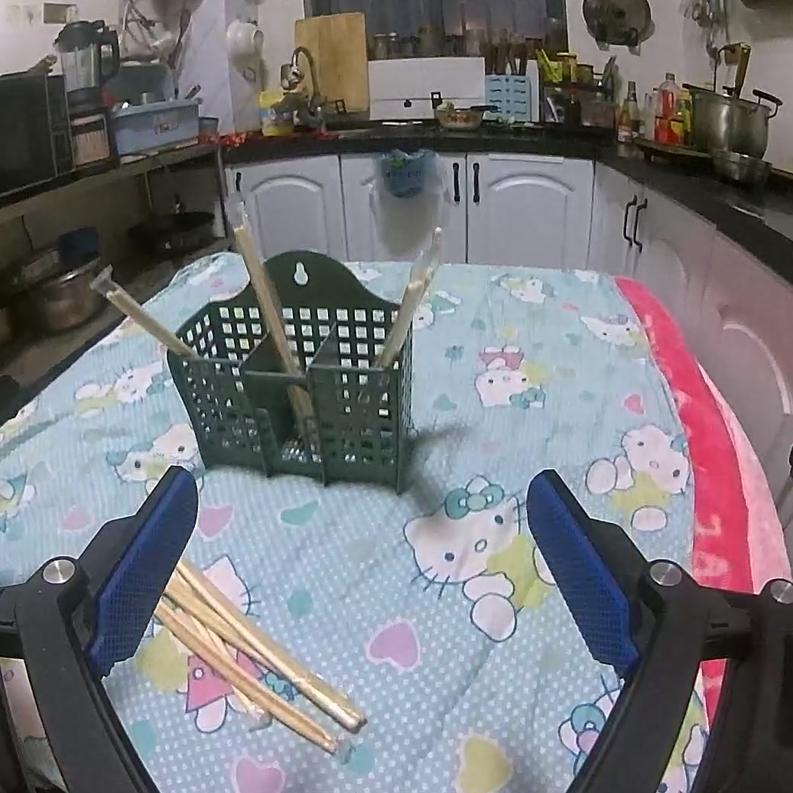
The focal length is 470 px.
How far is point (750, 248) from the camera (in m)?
0.432
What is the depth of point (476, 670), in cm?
21.2
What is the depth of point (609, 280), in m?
0.664
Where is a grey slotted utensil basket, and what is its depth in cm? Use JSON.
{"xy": [232, 389], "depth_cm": 33.6}
